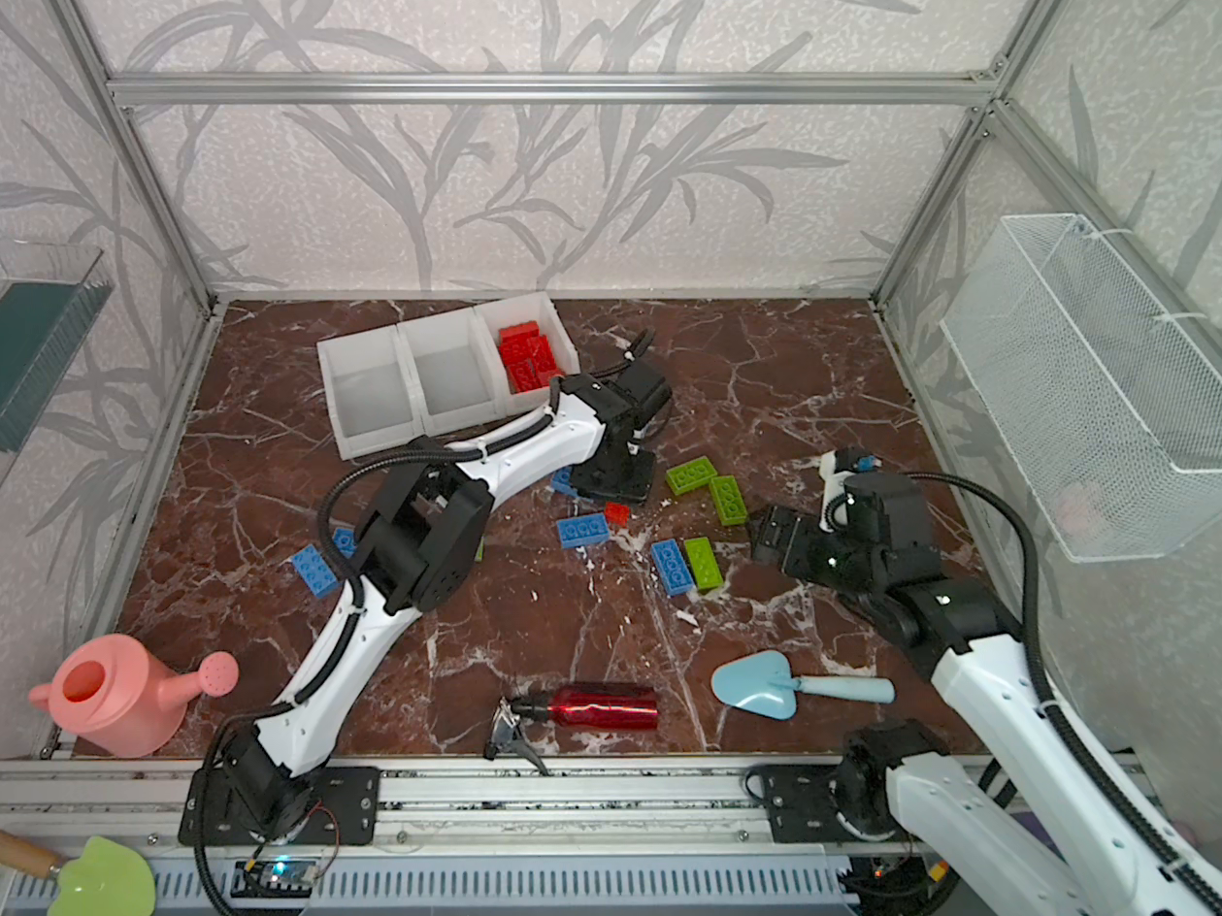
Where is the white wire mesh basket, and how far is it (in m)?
(1100, 438), 0.802 m
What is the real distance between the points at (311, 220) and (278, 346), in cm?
21.2
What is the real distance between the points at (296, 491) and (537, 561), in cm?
34.8
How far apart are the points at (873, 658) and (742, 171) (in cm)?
69.2
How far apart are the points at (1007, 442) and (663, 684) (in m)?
0.48
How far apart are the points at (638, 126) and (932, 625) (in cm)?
74.1
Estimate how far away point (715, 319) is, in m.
1.21
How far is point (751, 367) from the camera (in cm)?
114.0
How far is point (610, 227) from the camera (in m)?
1.17
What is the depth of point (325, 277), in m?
1.25
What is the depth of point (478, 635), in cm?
87.0
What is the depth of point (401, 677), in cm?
83.8
